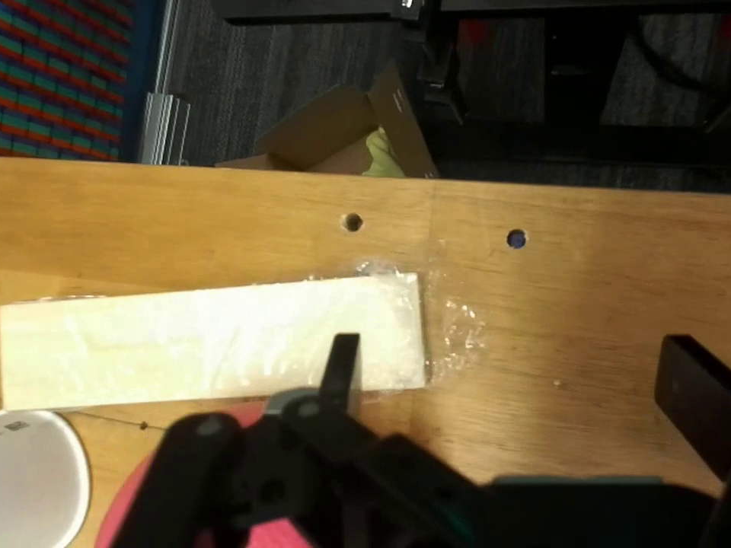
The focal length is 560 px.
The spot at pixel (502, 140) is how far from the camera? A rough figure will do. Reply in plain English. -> Roughly 1077 millimetres from the viewpoint.
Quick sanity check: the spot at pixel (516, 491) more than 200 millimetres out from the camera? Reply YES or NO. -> NO
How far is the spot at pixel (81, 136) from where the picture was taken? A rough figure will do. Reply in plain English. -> The depth is 1130 millimetres.
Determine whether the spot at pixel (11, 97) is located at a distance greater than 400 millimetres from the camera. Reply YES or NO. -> YES
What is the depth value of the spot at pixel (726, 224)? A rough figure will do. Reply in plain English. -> 224 millimetres or so.
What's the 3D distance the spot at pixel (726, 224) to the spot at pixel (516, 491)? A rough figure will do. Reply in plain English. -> Best guess: 193 millimetres.
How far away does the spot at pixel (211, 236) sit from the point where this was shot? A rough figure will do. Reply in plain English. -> It's roughly 303 millimetres from the lens.
